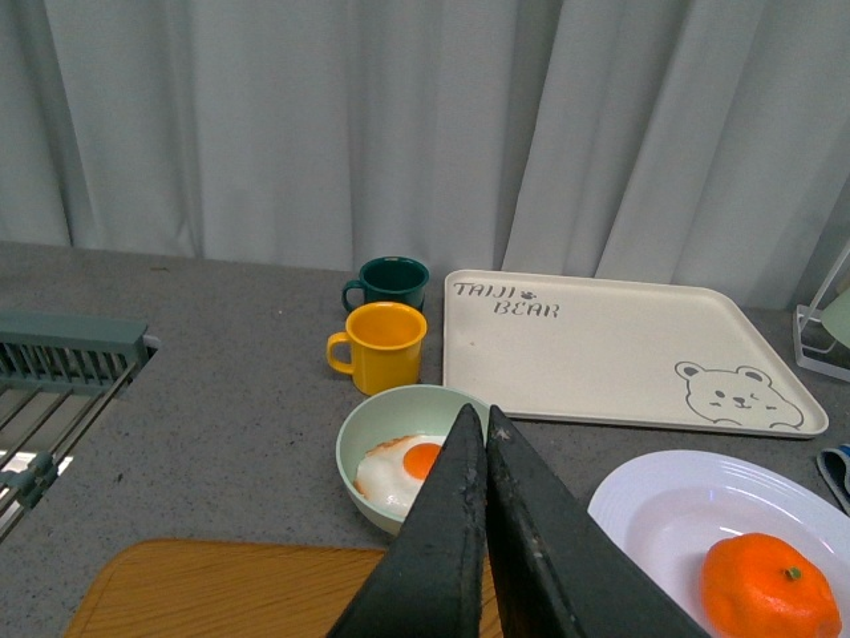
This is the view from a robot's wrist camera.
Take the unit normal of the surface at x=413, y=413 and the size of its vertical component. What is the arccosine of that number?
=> 67°
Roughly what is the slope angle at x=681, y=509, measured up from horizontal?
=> 36°
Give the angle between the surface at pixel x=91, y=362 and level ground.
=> 88°
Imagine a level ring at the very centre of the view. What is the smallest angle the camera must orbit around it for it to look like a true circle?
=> 58°
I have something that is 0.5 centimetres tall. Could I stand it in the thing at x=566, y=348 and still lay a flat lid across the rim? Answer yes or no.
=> Yes
